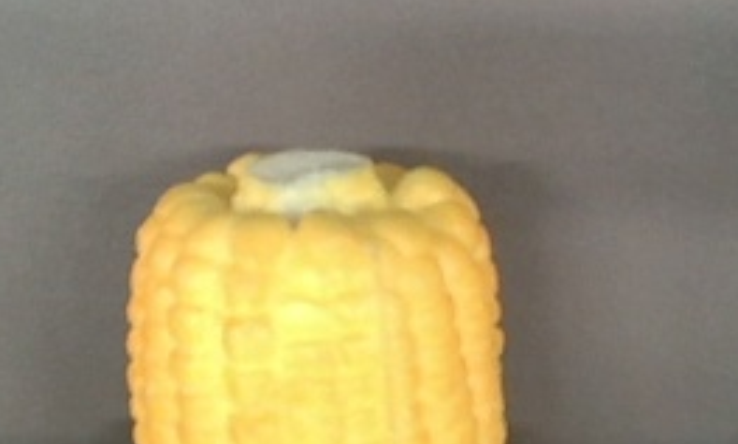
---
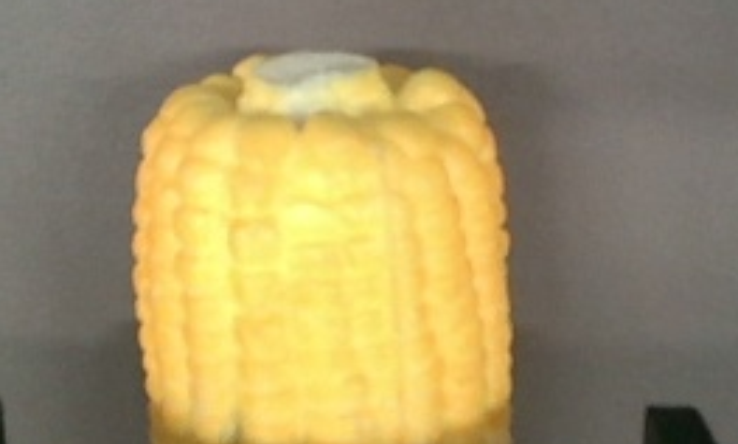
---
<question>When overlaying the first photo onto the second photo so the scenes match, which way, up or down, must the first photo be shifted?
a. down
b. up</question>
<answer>b. up</answer>
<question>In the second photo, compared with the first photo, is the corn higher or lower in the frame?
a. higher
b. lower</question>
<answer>a. higher</answer>
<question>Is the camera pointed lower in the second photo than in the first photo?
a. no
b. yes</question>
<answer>b. yes</answer>
